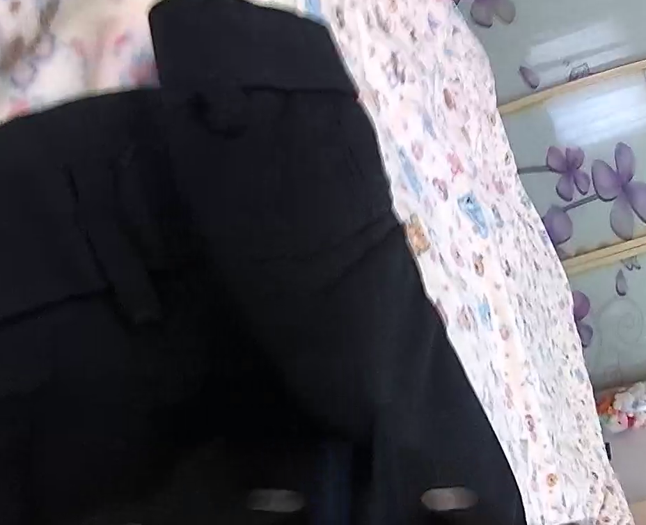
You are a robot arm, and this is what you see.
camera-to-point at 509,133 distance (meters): 1.84
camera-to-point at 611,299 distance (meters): 1.83
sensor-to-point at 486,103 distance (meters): 0.78
